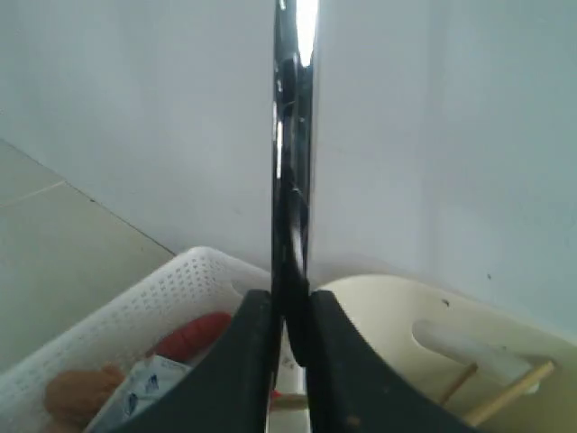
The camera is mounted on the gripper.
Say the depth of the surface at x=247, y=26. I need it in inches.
11.6 inches
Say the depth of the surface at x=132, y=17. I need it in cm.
39.5 centimeters
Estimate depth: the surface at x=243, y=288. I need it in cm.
42.4 centimeters
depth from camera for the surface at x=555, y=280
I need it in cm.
22.1 centimeters
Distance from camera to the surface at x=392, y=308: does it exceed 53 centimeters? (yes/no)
no
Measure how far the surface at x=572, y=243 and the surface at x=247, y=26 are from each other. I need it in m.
0.225 meters
